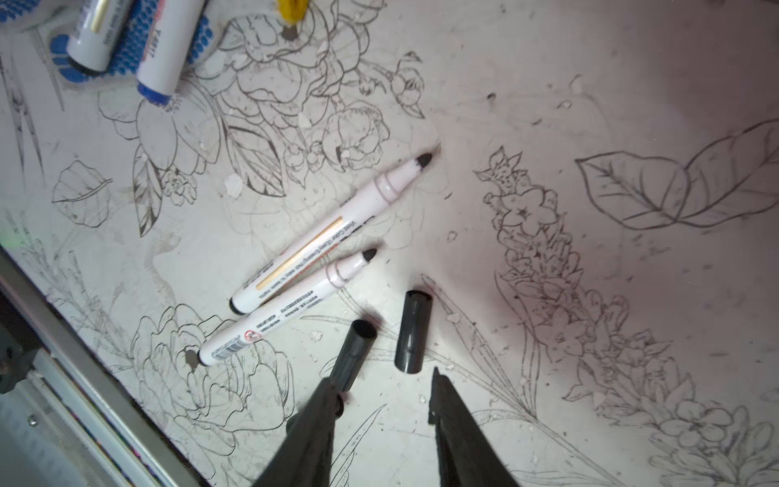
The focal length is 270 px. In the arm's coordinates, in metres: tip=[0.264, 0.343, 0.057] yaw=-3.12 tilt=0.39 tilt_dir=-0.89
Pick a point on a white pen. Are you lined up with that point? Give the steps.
White pen: pixel (371, 200)
Going straight down, the gripper lands at: (397, 341)
Offset right in the picture ≈ -0.011 m
Offset up in the picture ≈ 0.060 m
Picture right, in the arm's axes = (cos(yaw), sin(yaw)) = (cos(-3.12), sin(-3.12)) = (-1.000, -0.022)
Picture up, in the arm's axes = (-sin(yaw), cos(yaw)) = (0.022, -1.000)
Move = offset right × picture right + offset up × picture up = -0.011 × (-1.000, -0.022) + 0.060 × (0.022, -1.000) = (0.012, -0.060) m
New position = tip + move = (0.264, 0.343) + (0.012, -0.060) = (0.276, 0.283) m
Distance to move = √(0.012² + (-0.060)²) = 0.061 m
Lined up (within 0.02 m)? 0.061 ≥ 0.02, so no
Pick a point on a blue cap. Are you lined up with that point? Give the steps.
Blue cap: pixel (158, 98)
Going straight down, the gripper lands at: (397, 341)
Offset right in the picture ≈ -0.118 m
Offset up in the picture ≈ 0.106 m
Picture right, in the arm's axes = (cos(yaw), sin(yaw)) = (cos(-3.12), sin(-3.12)) = (-1.000, -0.022)
Picture up, in the arm's axes = (-sin(yaw), cos(yaw)) = (0.022, -1.000)
Move = offset right × picture right + offset up × picture up = -0.118 × (-1.000, -0.022) + 0.106 × (0.022, -1.000) = (0.120, -0.103) m
New position = tip + move = (0.264, 0.343) + (0.120, -0.103) = (0.384, 0.240) m
Distance to move = √(0.120² + (-0.103)²) = 0.158 m
Lined up (within 0.02 m)? 0.158 ≥ 0.02, so no
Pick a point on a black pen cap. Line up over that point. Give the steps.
Black pen cap: pixel (361, 335)
Going straight down, the gripper lands at: (397, 341)
Offset right in the picture ≈ -0.018 m
Offset up in the picture ≈ -0.001 m
Picture right, in the arm's axes = (cos(yaw), sin(yaw)) = (cos(-3.12), sin(-3.12)) = (-1.000, -0.022)
Picture up, in the arm's axes = (-sin(yaw), cos(yaw)) = (0.022, -1.000)
Move = offset right × picture right + offset up × picture up = -0.018 × (-1.000, -0.022) + (-0.001) × (0.022, -1.000) = (0.018, 0.001) m
New position = tip + move = (0.264, 0.343) + (0.018, 0.001) = (0.282, 0.344) m
Distance to move = √(0.018² + 0.001²) = 0.018 m
Already lined up (within 0.02 m)? 0.018 < 0.02, so yes
